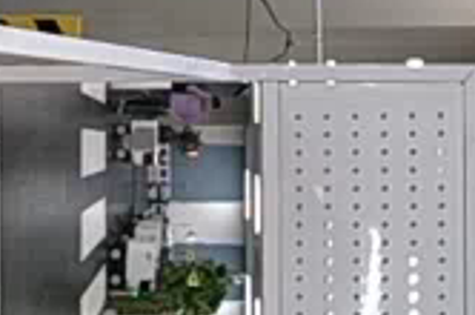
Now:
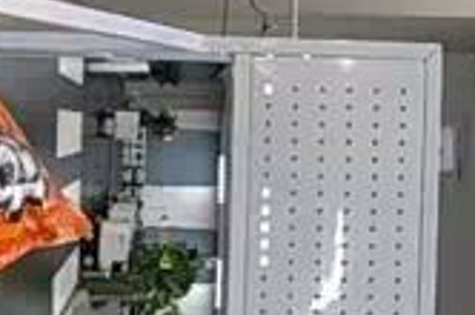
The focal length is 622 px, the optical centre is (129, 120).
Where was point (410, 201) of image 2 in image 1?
[452, 228]
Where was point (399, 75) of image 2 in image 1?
[435, 99]
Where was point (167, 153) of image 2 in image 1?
[192, 168]
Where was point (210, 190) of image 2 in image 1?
[236, 205]
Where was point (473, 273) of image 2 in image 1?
out of view
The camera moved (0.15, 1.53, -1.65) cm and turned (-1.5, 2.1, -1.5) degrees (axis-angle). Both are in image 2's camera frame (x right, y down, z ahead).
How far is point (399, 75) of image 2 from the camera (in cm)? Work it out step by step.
Match in image 1: (435, 99)
Lens distortion: small
Corrected for the turn = (435, 99) rotated by (1.5, -2.1, 1.5) degrees = (408, 91)
Parallax in y = 91 − 75 = 16 px
Pixels from centre = 91 − 120 = -29 px
Depth = (focal length × move down − pixels from centre × move ahead) ÷ parallax = (622 × 1.53 − (-29) × (-1.65)) ÷ 16 = (951.66 − 47.85) ÷ 16 = 903.81 ÷ 16 = 56.5 cm
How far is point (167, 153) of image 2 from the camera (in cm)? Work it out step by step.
Match in image 1: (192, 168)
Lens distortion: small
Corrected for the turn = (192, 168) rotated by (1.5, -2.1, 1.5) degrees = (168, 153)
Parallax in x = 168 − 167 = 1 px, too small to triangulate
Depth ≈ 1238.4 cm
